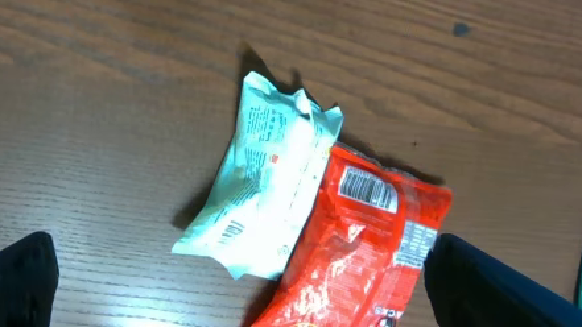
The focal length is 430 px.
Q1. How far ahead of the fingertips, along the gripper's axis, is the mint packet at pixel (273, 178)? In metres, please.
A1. ~0.155 metres

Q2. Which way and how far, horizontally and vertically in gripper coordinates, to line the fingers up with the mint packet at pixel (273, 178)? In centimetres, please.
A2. 2.3 centimetres right; 9.0 centimetres down

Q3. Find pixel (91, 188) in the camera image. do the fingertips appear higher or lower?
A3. lower

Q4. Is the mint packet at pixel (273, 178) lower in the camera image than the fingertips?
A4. no

